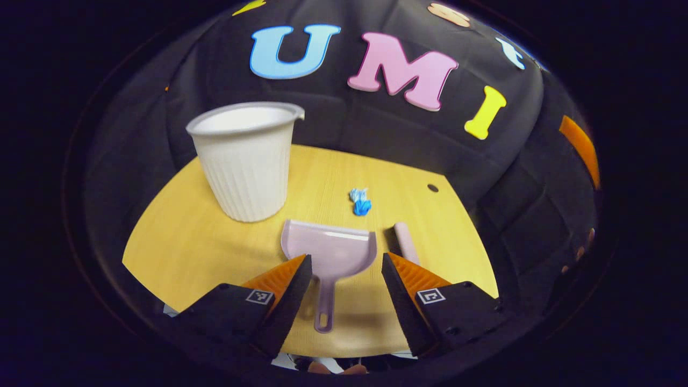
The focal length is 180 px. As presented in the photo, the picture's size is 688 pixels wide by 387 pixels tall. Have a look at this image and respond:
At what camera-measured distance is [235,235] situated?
0.319 m

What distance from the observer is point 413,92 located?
0.450m

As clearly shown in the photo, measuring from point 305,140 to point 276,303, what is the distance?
2.155 feet

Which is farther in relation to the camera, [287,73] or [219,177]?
[287,73]

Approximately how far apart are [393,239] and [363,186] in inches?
8.67

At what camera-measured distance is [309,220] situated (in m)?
0.397

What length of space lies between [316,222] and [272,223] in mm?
105

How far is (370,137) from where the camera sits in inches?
24.14

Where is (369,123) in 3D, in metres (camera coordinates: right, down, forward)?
(0.095, -0.301, 0.568)

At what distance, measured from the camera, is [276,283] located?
3.76 inches

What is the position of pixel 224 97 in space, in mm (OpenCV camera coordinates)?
(-478, -455, 450)

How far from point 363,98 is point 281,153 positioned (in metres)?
0.403

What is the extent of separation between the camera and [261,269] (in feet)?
0.908

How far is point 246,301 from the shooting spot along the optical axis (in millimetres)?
63

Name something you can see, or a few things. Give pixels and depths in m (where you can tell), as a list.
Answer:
- wooden desk [178, 236]
- pale pink dustpan [329, 251]: 0.335 m
- white ribbed bin [244, 158]: 0.225 m
- pink broom [406, 245]: 0.335 m

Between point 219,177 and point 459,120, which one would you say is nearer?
point 219,177

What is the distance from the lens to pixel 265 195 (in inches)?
12.10

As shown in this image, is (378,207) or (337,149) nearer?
(378,207)
